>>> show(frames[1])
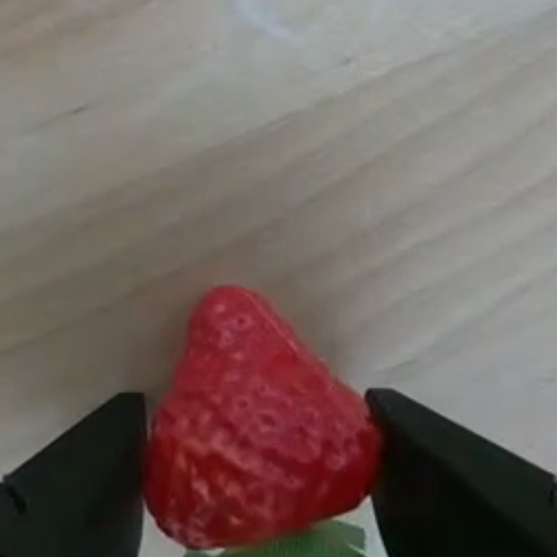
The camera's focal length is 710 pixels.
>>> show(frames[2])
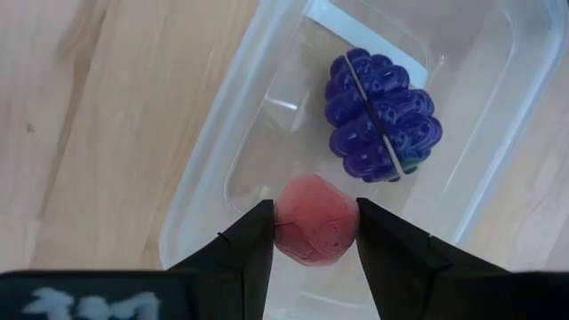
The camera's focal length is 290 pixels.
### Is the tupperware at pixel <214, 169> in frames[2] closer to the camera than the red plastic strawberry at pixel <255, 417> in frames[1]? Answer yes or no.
no

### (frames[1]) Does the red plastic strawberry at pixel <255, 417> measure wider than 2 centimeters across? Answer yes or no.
yes

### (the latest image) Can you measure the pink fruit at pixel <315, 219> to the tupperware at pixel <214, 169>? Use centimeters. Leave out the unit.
7.5

